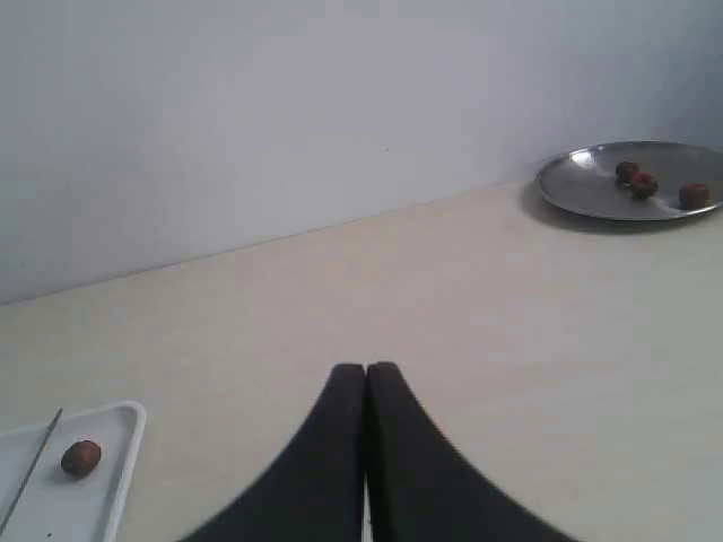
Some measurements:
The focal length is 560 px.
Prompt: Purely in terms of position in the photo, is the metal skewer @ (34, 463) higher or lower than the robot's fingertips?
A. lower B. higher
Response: A. lower

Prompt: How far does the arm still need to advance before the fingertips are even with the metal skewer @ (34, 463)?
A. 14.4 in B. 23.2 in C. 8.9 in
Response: C. 8.9 in

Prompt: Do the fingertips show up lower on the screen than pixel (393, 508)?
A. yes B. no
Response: B. no

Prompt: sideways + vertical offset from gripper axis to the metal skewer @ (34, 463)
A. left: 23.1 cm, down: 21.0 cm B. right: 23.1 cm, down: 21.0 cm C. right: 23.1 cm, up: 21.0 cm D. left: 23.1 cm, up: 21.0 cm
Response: A. left: 23.1 cm, down: 21.0 cm

